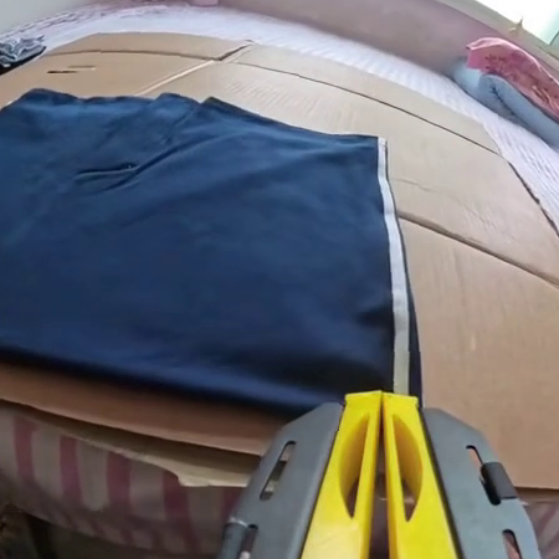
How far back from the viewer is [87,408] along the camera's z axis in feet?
0.795

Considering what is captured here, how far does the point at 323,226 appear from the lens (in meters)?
0.401

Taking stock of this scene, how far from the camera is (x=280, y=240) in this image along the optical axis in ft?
1.234

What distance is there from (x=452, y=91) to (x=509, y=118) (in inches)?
17.18

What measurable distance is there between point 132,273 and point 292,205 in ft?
0.635

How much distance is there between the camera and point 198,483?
0.211 metres

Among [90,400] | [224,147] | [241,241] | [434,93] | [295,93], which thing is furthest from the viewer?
[434,93]

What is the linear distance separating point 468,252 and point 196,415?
0.425m

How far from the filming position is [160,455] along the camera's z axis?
23.0 cm

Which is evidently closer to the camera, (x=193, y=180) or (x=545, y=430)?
(x=545, y=430)

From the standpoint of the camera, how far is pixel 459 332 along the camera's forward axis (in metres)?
0.345

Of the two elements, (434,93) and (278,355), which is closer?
(278,355)

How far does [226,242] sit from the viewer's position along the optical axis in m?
0.362

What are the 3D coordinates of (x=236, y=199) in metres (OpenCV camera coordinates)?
(-0.050, -0.092, 0.413)

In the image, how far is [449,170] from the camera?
70.1 cm

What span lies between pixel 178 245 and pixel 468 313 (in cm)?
32.6

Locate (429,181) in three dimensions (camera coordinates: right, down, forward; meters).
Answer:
(0.261, -0.194, 0.616)

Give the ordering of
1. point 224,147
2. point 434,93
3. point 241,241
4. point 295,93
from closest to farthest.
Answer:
point 241,241, point 224,147, point 295,93, point 434,93

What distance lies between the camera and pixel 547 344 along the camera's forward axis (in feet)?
1.202

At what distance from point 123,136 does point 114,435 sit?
1.327ft

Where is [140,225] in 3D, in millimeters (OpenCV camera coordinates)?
(-143, -61, 364)

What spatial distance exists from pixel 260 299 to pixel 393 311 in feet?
0.399

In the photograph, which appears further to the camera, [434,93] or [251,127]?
[434,93]
